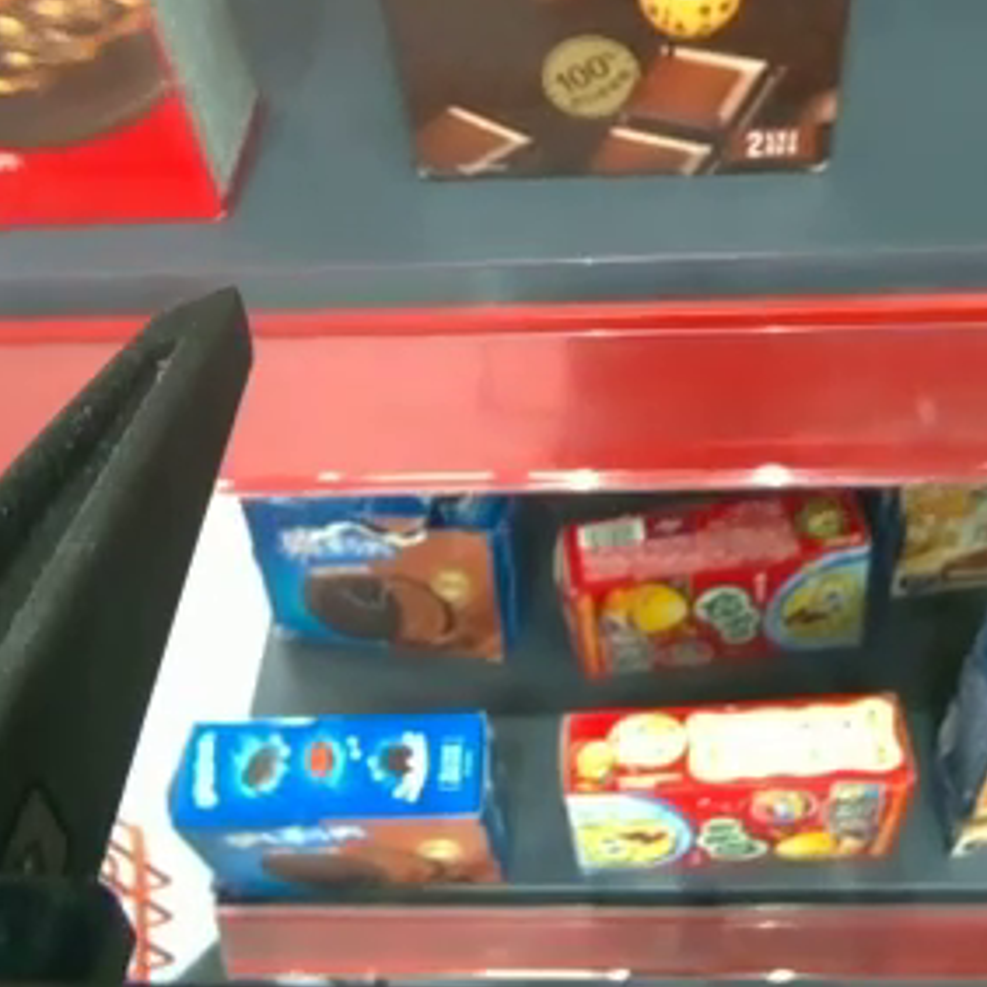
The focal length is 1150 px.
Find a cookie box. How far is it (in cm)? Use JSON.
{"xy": [733, 782], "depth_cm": 48.9}
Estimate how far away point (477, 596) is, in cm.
58.8
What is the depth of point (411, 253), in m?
0.230
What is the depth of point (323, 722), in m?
0.508
